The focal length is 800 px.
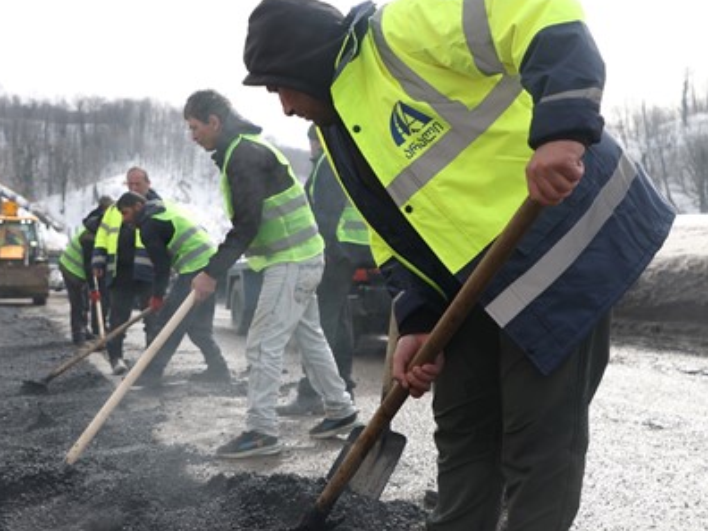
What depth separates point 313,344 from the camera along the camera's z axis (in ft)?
15.0

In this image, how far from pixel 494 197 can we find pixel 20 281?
18.1 metres

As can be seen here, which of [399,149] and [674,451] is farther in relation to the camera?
[674,451]

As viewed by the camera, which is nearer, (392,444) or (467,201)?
(467,201)

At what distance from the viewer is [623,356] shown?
25.7ft

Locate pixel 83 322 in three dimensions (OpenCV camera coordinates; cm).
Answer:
(-324, 68, 962)

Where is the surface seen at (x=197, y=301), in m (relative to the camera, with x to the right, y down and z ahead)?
(-0.86, 0.19, 4.40)

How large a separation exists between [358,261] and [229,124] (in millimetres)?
1512

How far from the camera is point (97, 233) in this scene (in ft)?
28.5

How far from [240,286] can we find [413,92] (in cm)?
981

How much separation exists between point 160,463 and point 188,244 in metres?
3.09

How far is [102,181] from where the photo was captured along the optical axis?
76.9 metres

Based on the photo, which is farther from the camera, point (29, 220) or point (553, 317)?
point (29, 220)

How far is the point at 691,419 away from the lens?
183 inches

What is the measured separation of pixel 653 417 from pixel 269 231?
250 centimetres

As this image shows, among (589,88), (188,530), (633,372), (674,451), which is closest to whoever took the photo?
(589,88)

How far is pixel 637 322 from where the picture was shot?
919 centimetres

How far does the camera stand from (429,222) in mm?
2029

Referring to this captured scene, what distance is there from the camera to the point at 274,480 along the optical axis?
125 inches

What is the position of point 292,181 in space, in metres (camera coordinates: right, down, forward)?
(-0.34, -0.47, 4.43)

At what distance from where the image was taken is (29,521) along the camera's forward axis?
283 centimetres

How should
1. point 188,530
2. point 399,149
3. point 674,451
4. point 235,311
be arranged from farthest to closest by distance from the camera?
point 235,311 > point 674,451 > point 188,530 > point 399,149

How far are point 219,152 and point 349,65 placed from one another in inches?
94.3
